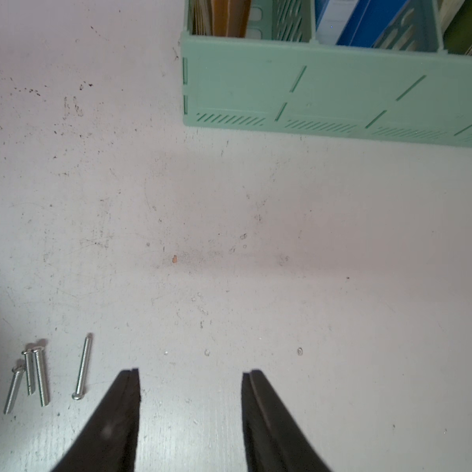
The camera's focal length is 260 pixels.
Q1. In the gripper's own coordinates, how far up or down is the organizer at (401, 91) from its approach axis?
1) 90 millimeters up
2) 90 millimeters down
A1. 1) 90 millimeters up

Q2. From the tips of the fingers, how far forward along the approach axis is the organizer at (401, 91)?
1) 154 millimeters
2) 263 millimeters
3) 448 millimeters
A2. 1) 154 millimeters

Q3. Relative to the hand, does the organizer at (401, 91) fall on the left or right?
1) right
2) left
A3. 1) right

